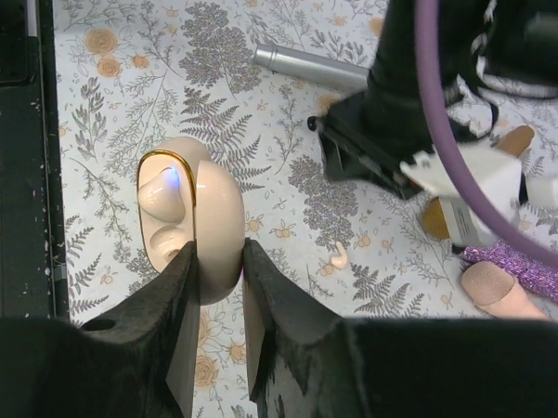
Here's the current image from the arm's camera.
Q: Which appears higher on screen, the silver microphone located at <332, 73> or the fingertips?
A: The silver microphone located at <332, 73> is higher in the camera image.
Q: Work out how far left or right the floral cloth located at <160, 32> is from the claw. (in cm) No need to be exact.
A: Maybe 8 cm to the left.
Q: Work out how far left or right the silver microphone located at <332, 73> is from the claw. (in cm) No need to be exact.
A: Maybe 14 cm to the right.
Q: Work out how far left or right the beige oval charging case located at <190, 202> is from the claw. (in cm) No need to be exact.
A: Maybe 1 cm to the left.
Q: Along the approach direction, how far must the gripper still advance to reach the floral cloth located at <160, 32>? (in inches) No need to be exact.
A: That'd be 16 in.
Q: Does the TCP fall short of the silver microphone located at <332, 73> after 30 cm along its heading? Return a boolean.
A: True
